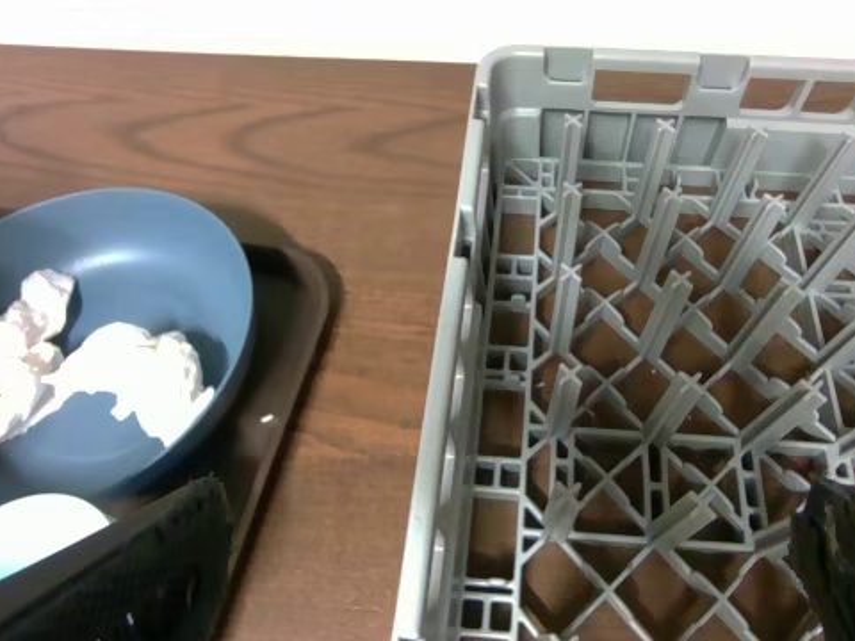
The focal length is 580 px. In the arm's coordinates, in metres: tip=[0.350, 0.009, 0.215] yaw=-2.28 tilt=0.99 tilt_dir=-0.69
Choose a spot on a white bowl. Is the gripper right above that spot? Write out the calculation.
White bowl: pixel (38, 524)
Spot straight below the gripper: (515, 629)
Error right in the picture ≈ -0.192 m
Error up in the picture ≈ 0.029 m
Picture right, in the arm's axes = (cos(yaw), sin(yaw)) = (cos(-2.28), sin(-2.28)) = (-0.651, -0.759)
Picture up, in the arm's axes = (-sin(yaw), cos(yaw)) = (0.759, -0.651)
Move = error right × picture right + error up × picture up = -0.192 × (-0.651, -0.759) + 0.029 × (0.759, -0.651) = (0.147, 0.127) m
Target = tip + move = (0.350, 0.009) + (0.147, 0.127) = (0.497, 0.136) m
Distance to move = √(0.147² + 0.127²) = 0.194 m
Lined up (within 0.02 m)? 0.194 ≥ 0.02, so no
